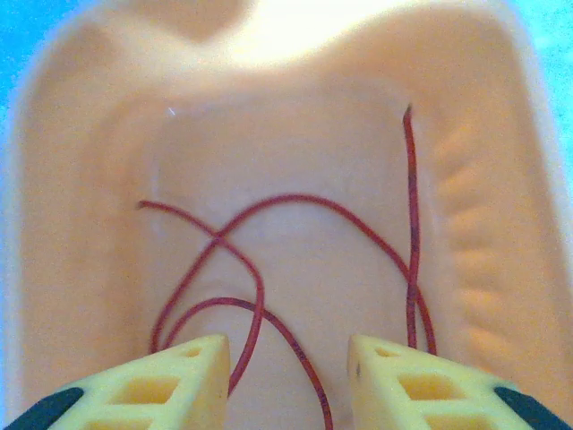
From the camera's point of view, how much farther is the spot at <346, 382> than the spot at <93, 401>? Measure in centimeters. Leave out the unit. 9.0
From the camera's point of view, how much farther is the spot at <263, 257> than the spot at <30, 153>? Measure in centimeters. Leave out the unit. 4.7
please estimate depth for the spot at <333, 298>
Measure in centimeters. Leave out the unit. 15.5
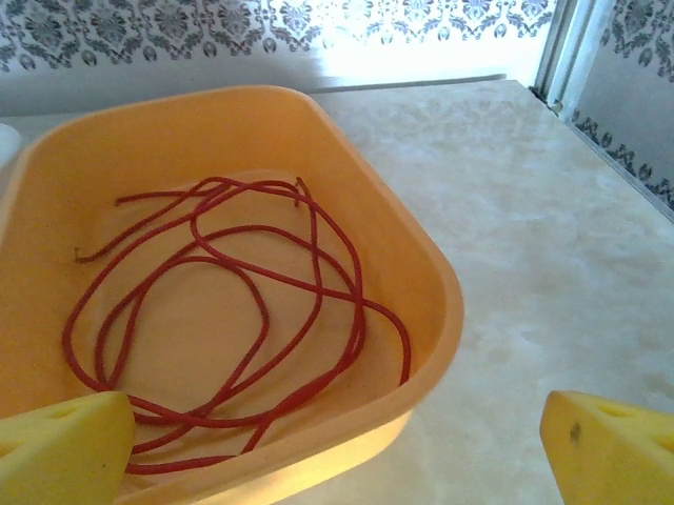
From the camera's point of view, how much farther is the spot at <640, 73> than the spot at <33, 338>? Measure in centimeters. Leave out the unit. 18.5
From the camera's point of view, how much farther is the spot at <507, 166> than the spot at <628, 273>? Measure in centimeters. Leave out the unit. 8.3
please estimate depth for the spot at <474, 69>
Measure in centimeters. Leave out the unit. 45.0
